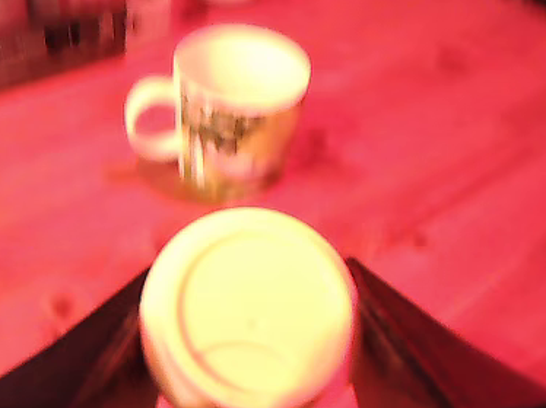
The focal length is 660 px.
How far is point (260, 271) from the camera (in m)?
0.11
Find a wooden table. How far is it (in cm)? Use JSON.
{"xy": [511, 159], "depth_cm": 44.5}
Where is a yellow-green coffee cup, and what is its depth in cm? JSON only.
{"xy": [228, 108], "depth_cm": 33.1}
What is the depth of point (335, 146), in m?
0.44
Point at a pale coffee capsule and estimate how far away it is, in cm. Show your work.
Pixel: (245, 315)
Edge pixels: (166, 397), (327, 243)
Apparent size = sqrt((327 - 166)**2 + (397 - 243)**2) = 223 px
Physical size ~ 3.6 cm
Distance = focal length * physical size / apparent size = 660 * 3.6 / 223 = 10.7 cm
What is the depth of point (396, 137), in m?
0.45
